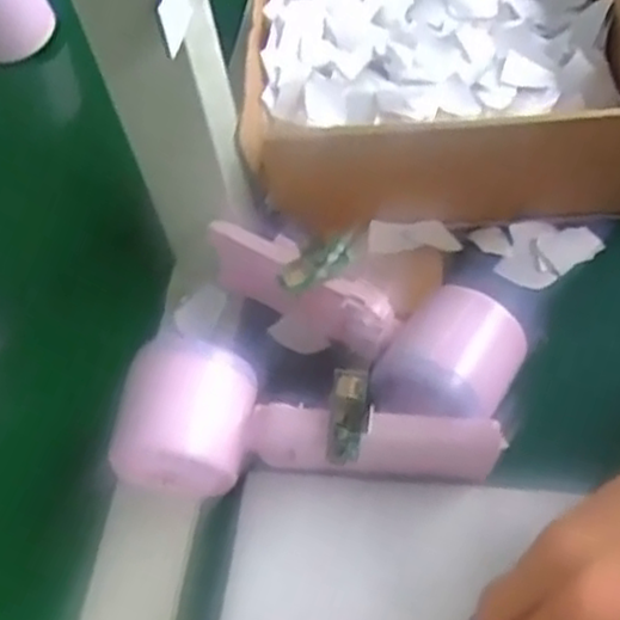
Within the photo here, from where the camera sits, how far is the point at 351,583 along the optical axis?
34.7 centimetres

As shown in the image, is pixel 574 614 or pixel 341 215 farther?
pixel 341 215

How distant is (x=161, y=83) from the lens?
1.211ft

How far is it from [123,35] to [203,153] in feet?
0.206

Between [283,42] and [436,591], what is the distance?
30.3cm

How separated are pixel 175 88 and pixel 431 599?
240 millimetres

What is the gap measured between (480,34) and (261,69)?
0.427 ft

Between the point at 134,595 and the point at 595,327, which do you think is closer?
the point at 134,595

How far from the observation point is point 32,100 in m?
0.613

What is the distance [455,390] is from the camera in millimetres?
353

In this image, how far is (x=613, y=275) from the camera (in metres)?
0.428

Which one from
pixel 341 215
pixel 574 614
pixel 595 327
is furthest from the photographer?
pixel 341 215

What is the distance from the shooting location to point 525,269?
43.7cm

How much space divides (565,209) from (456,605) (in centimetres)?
22.4

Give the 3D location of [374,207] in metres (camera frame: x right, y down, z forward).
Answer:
(0.036, -0.053, 0.454)

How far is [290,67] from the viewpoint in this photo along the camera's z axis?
0.475 m

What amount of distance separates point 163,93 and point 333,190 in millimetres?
104

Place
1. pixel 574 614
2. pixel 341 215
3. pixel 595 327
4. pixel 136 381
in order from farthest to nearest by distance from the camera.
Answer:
pixel 341 215 → pixel 595 327 → pixel 136 381 → pixel 574 614

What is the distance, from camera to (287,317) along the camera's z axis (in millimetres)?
436

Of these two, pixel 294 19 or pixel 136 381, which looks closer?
pixel 136 381

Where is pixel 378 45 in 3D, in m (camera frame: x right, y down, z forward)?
(0.040, -0.145, 0.487)

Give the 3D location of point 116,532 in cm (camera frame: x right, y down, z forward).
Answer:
(-8.6, 10.0, 37.6)

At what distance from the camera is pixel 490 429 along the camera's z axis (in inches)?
13.80
